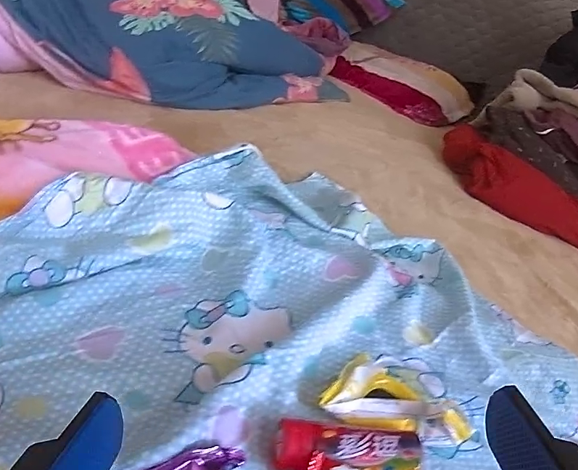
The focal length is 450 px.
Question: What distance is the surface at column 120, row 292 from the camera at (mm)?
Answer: roughly 328mm

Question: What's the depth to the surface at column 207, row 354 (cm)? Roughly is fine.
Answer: roughly 30cm

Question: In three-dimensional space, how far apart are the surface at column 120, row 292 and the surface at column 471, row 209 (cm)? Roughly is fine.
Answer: roughly 59cm

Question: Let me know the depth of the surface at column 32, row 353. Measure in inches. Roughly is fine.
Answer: roughly 10in

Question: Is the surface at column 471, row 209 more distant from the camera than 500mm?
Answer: yes

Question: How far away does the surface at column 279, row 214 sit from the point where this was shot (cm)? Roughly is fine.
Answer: roughly 49cm

